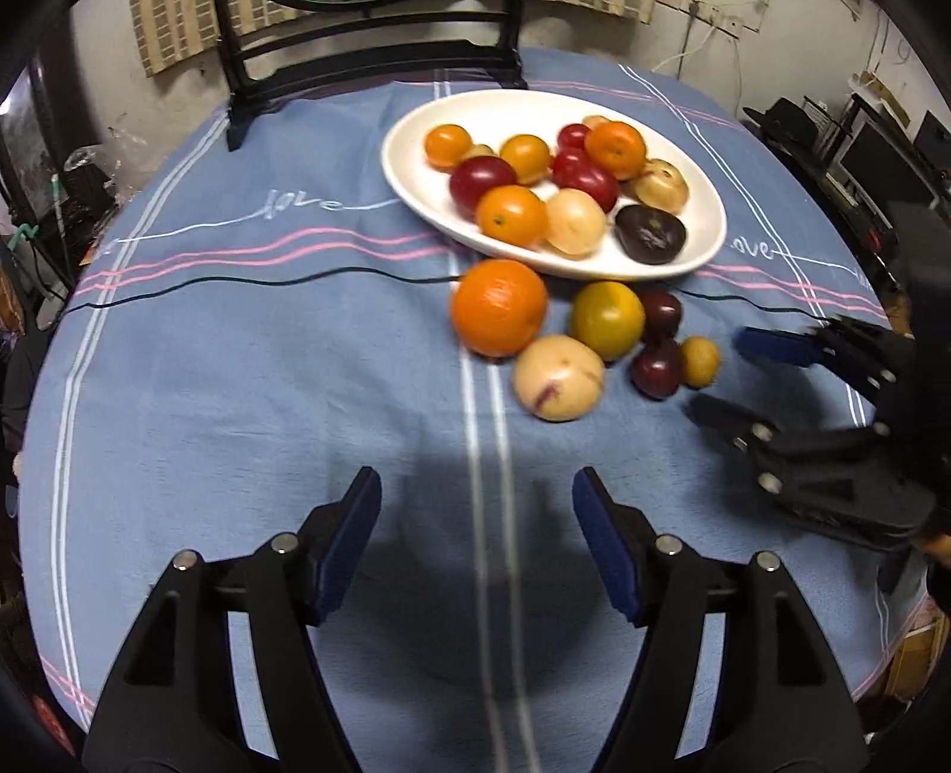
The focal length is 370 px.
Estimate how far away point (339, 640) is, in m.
0.114
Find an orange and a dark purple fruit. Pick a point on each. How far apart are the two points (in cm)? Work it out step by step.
Orange: at (500, 301), depth ≈ 15.1 cm
Dark purple fruit: at (655, 371), depth ≈ 16.1 cm
Offset across the image ≈ 8.2 cm
Depth offset = 16.1 − 15.1 = 1.0 cm
Total distance = √(offset across the image² + depth offset²) = √(8.2² + 1.0²) = 8.3 cm
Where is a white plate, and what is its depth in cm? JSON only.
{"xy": [493, 113], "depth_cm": 27.0}
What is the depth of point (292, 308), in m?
0.184
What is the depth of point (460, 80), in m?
0.358
